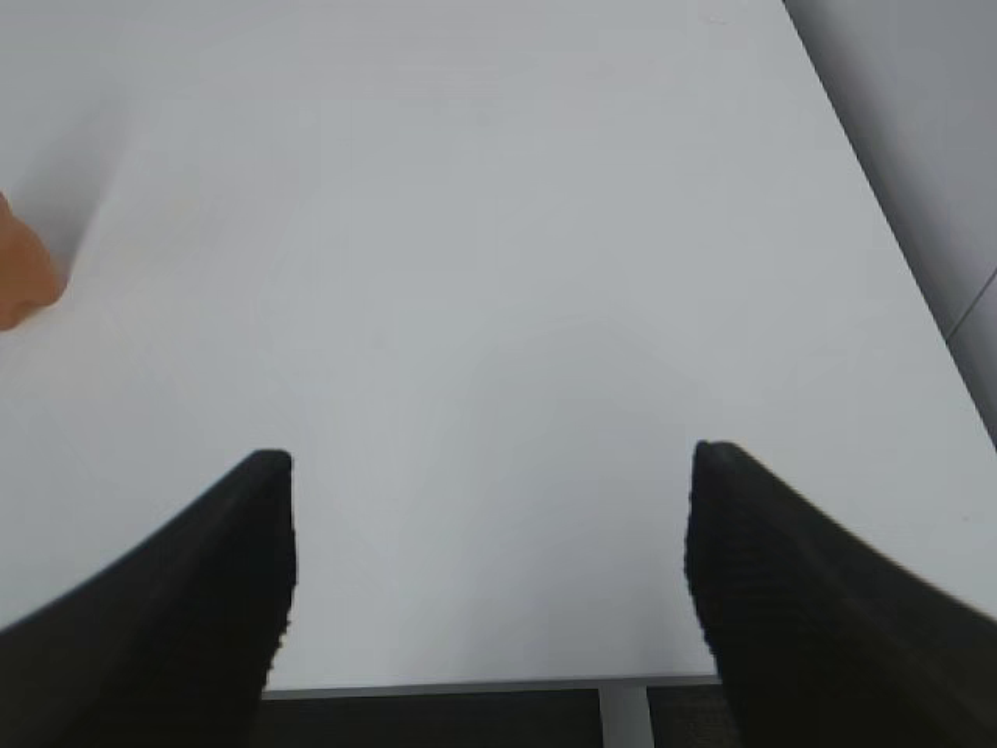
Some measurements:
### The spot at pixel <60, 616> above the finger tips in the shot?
No.

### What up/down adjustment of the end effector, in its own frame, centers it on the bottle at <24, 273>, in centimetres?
Down: 6.6 cm.

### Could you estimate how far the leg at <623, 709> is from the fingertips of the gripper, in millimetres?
294 mm.

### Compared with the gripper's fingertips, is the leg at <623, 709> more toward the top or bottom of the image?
Bottom.

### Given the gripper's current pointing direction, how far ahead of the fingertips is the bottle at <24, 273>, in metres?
0.308 m.

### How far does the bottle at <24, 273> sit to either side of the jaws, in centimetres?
Left: 25.2 cm.

